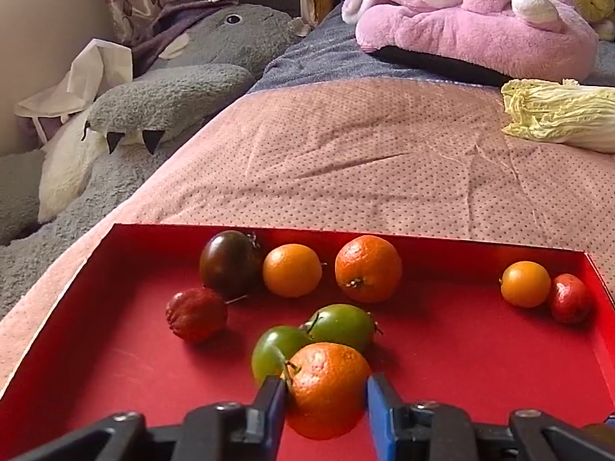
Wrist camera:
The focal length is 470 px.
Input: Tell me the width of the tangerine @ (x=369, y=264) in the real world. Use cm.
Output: It measures about 4.0 cm.
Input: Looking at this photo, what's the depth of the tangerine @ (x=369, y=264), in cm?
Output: Somewhere near 26.6 cm.
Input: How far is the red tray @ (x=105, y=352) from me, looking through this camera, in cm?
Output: About 25.1 cm.
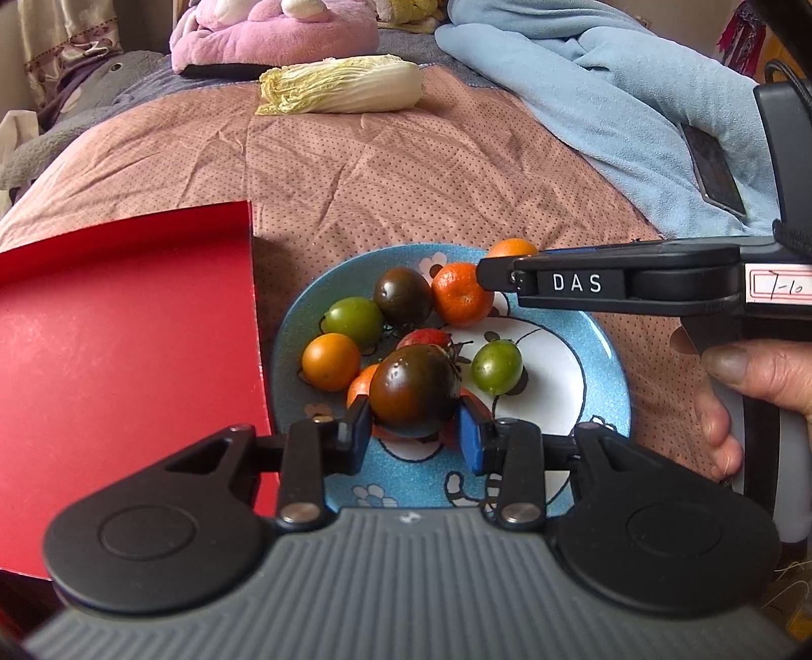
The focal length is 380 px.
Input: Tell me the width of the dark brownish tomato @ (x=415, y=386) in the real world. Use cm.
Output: It measures about 3.4 cm.
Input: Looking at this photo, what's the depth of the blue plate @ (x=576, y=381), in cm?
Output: Somewhere near 22.0 cm.
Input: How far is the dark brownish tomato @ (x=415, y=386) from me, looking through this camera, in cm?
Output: About 13.2 cm.
